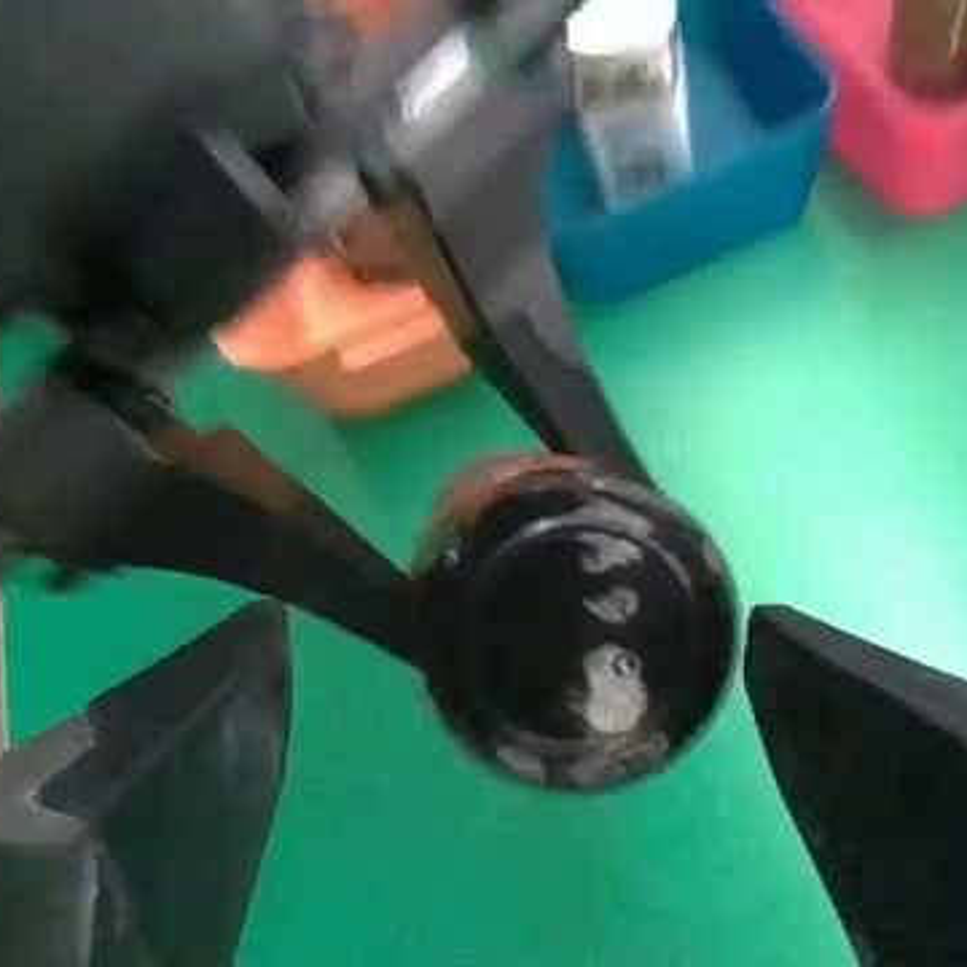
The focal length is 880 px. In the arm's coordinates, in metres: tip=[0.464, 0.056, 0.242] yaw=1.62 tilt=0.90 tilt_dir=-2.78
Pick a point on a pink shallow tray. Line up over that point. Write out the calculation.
Pink shallow tray: at (936, 151)
Where the gripper would land: (544, 656)
Error right in the image ≈ 0.120 m
Error up in the image ≈ 0.236 m
Image right, in the arm's axes = (cos(yaw), sin(yaw)) = (cos(1.62), sin(1.62)) = (-0.049, 0.999)
Image up, in the arm's axes = (-sin(yaw), cos(yaw)) = (-0.999, -0.049)
Move = error right * image right + error up * image up = 0.120 * (-0.049, 0.999) + 0.236 * (-0.999, -0.049) = (-0.242, 0.108) m
Target = tip + move = (0.464, 0.056) + (-0.242, 0.108) = (0.222, 0.164) m
Length of the move = sqrt((-0.242)^2 + 0.108^2) = 0.265 m
Lined up before moving (within 0.02 m)? 0.265 >= 0.02, so no
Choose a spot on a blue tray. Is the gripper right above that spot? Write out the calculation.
Blue tray: at (627, 251)
Where the gripper would land: (544, 656)
Error right in the image ≈ -0.002 m
Error up in the image ≈ 0.233 m
Image right, in the arm's axes = (cos(yaw), sin(yaw)) = (cos(1.62), sin(1.62)) = (-0.049, 0.999)
Image up, in the arm's axes = (-sin(yaw), cos(yaw)) = (-0.999, -0.049)
Move = error right * image right + error up * image up = -0.002 * (-0.049, 0.999) + 0.233 * (-0.999, -0.049) = (-0.233, -0.013) m
Target = tip + move = (0.464, 0.056) + (-0.233, -0.013) = (0.231, 0.043) m
Length of the move = sqrt((-0.233)^2 + (-0.013)^2) = 0.233 m
Lined up (within 0.02 m)? 0.233 >= 0.02, so no
